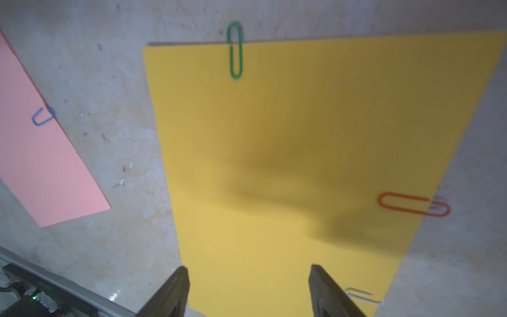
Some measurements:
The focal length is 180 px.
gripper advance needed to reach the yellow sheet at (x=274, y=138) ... 2.7 centimeters
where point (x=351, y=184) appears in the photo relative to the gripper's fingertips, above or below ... above
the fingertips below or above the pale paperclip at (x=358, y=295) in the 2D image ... above
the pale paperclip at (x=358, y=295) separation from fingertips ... 7.7 centimeters
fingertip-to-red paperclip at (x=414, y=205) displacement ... right by 7.8 centimeters / up by 3.5 centimeters / forward by 0.7 centimeters
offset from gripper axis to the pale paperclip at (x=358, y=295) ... right by 6.9 centimeters / down by 3.2 centimeters
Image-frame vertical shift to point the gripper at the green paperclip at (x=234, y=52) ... up
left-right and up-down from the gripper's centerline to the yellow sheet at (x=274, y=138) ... right by 1.2 centimeters / up by 5.9 centimeters
